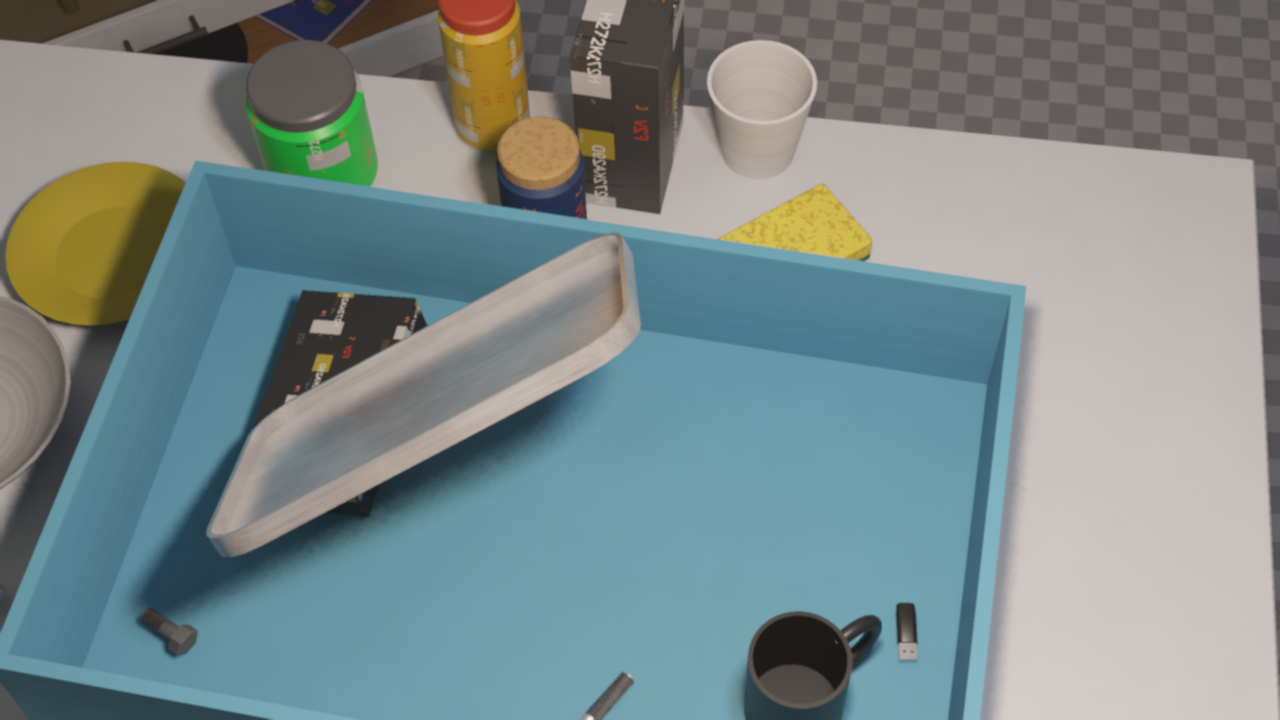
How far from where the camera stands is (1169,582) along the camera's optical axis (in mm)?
1292

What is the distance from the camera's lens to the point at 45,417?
1360 millimetres

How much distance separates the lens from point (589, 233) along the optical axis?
51.76 inches

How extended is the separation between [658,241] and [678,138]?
0.218 metres

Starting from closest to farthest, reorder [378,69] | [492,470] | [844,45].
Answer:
[492,470], [378,69], [844,45]

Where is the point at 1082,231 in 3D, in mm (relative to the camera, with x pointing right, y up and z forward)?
(345, 100, 1453)

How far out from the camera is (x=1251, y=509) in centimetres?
132.1

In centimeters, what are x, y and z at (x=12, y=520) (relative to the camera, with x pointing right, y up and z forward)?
(-44.9, -11.5, 133.3)

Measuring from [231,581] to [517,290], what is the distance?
0.935 ft

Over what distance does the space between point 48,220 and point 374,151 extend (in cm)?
26.0

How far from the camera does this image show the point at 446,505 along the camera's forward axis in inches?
52.37

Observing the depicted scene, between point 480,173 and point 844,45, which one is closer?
point 480,173

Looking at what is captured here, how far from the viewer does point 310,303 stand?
4.526 ft

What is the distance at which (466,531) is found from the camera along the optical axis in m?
1.319

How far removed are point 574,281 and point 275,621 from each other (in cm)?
31.3

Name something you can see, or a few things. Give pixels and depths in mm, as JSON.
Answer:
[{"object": "plug", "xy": [906, 632], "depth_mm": 1264}, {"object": "box", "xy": [628, 99], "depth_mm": 1357}]

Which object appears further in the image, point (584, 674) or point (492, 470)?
point (492, 470)

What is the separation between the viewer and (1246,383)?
4.518 ft
